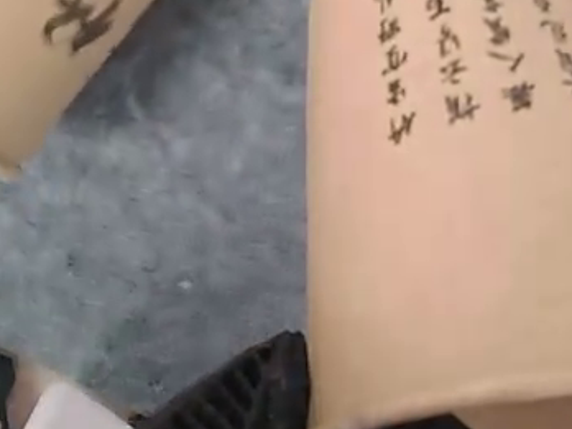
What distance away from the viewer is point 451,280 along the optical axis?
100mm

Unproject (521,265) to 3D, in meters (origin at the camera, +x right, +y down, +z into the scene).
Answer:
(0.032, 0.007, 0.097)

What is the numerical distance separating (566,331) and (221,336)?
152mm

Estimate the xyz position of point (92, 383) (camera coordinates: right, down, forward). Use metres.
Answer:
(-0.058, 0.051, 0.230)

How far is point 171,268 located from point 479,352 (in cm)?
14.3

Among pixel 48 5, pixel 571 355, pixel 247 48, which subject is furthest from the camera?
pixel 247 48

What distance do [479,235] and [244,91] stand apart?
0.123m

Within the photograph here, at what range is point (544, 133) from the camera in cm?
10.9

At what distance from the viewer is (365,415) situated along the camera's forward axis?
102mm

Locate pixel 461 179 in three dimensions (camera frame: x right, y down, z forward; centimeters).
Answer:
(2.6, -0.5, 10.8)

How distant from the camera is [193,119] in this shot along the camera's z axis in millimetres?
213

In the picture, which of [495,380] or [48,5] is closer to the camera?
[495,380]

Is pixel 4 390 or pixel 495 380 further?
pixel 4 390

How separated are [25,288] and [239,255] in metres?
0.061

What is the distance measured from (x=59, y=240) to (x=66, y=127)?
0.106ft

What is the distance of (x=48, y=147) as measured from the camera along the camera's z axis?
0.212m

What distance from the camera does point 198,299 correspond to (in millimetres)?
226

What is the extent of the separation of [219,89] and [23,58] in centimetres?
7.1

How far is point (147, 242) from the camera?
0.724 feet

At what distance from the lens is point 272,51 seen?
21.0 cm

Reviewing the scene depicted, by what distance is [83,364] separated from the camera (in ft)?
0.748

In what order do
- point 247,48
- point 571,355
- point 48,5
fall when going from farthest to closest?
point 247,48 > point 48,5 > point 571,355
